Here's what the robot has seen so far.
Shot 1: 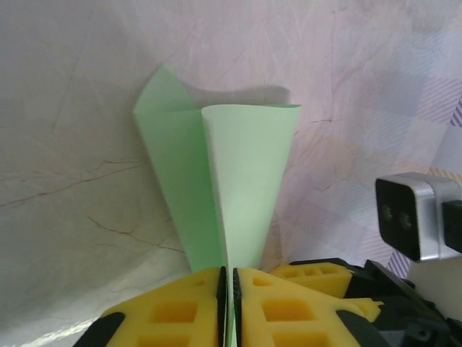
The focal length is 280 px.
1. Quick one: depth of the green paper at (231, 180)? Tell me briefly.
0.120 m from the camera.
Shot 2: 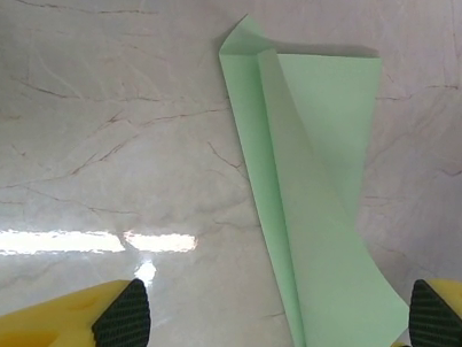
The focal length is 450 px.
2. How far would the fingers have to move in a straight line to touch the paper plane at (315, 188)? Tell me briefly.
The fingertips are 0.081 m from the paper plane at (315, 188).
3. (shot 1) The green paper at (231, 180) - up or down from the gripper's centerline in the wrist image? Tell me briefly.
Should be up.
